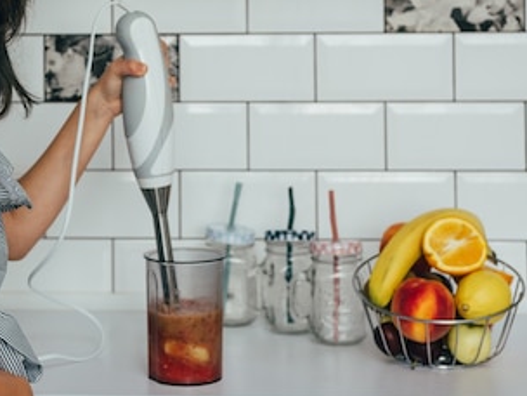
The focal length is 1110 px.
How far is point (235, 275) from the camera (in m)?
1.729
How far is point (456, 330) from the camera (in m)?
1.430
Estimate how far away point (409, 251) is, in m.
1.502
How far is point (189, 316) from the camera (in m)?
1.370
